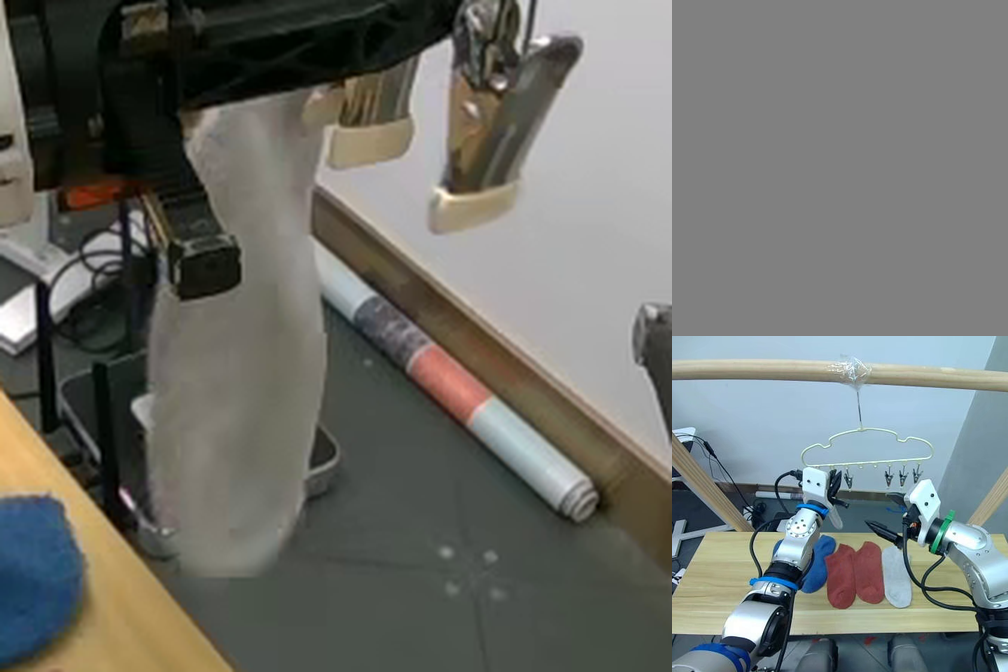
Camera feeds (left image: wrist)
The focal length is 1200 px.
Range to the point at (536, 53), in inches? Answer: about 9.5 in
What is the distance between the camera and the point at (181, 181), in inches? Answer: about 8.7 in
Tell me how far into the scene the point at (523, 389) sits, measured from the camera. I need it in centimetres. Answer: about 136.2 cm
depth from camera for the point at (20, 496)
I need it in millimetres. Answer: about 387 mm
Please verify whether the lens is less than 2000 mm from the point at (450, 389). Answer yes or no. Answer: yes
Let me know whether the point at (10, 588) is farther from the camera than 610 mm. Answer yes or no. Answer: no
